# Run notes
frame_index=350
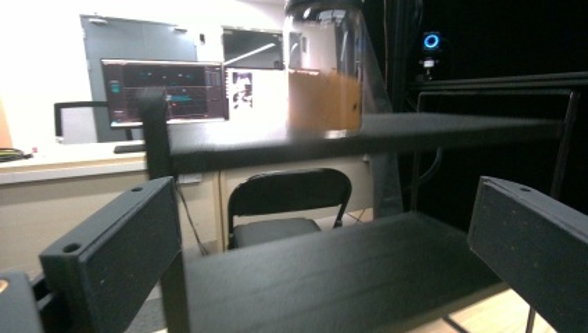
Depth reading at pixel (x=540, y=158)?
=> 1.1 m
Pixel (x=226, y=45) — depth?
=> 3.1 m
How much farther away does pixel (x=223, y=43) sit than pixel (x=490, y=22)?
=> 1.9 m
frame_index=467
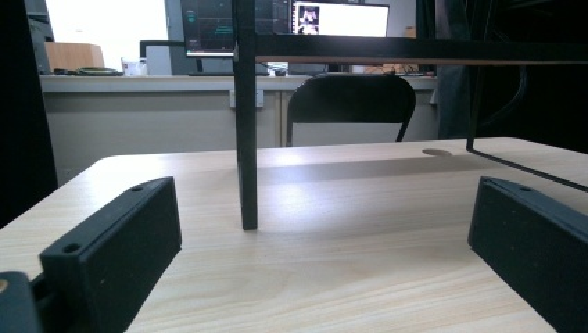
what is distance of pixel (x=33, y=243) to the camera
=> 0.3 m
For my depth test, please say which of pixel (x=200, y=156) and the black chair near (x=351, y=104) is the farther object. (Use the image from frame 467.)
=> the black chair near (x=351, y=104)
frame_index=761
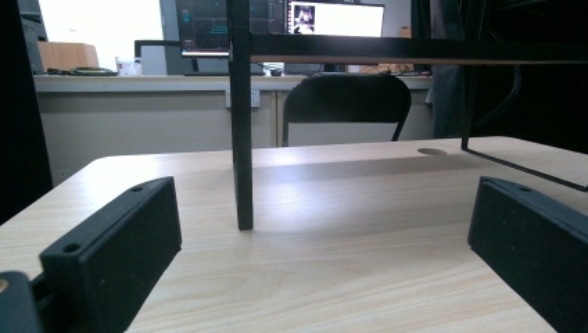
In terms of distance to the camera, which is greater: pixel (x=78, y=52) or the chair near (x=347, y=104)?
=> pixel (x=78, y=52)
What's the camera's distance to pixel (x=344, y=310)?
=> 0.2 m
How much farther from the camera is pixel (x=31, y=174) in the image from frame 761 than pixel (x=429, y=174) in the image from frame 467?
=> 0.7 m
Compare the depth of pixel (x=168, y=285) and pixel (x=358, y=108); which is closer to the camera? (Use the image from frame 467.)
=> pixel (x=168, y=285)
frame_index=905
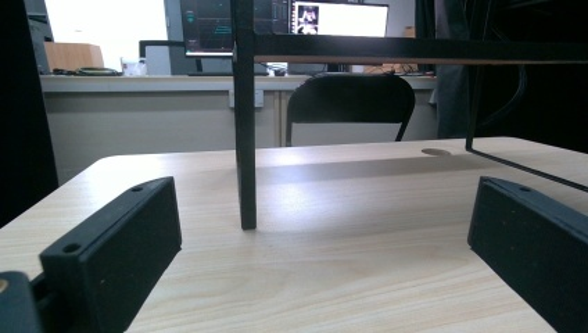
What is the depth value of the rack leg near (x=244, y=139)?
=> 0.3 m
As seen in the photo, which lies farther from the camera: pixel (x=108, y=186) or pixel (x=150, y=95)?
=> pixel (x=150, y=95)
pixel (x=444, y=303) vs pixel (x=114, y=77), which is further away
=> pixel (x=114, y=77)
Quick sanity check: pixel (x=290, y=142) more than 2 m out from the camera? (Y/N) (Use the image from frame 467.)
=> N
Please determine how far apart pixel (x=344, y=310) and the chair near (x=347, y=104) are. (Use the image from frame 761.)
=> 0.9 m
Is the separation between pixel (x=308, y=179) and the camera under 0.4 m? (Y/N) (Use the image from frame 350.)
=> N
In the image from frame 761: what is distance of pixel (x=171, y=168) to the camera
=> 0.5 m
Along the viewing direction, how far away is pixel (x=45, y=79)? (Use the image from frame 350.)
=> 2.6 m
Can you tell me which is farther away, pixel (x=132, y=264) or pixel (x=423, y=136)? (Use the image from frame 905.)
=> pixel (x=423, y=136)
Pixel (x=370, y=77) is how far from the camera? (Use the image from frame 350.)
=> 1.5 m
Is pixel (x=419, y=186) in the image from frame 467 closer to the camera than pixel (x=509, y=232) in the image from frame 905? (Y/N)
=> N
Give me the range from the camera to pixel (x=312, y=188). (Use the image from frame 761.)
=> 0.4 m
